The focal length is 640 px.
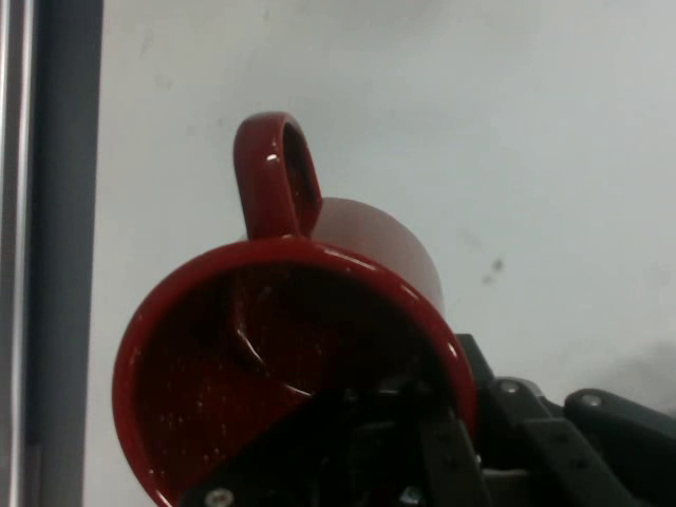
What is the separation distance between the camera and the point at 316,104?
484 millimetres

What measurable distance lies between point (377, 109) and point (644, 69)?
0.179 m

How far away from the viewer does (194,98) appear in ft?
1.672

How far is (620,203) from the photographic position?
1.376 feet

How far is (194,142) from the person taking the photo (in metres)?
0.508

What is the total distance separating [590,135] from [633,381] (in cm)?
16.3

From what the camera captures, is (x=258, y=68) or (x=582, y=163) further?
(x=258, y=68)

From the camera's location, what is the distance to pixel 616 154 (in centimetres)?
42.2

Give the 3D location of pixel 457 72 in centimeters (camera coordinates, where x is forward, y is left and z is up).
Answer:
(45.5, -8.5, 12.8)

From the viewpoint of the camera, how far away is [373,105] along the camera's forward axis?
47.0 centimetres

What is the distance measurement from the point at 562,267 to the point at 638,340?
0.212 ft

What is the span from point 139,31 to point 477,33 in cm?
27.2

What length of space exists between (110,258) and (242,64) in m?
0.189

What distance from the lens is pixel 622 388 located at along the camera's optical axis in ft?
1.350

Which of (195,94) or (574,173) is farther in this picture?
(195,94)

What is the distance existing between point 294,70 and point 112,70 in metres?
0.157

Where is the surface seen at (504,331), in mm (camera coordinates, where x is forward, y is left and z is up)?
(431, -111, -53)

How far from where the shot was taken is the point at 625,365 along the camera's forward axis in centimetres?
41.2

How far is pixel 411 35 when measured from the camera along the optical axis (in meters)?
0.467

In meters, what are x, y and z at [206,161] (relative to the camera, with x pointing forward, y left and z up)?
(0.504, 0.104, 0.072)

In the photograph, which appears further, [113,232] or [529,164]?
[113,232]
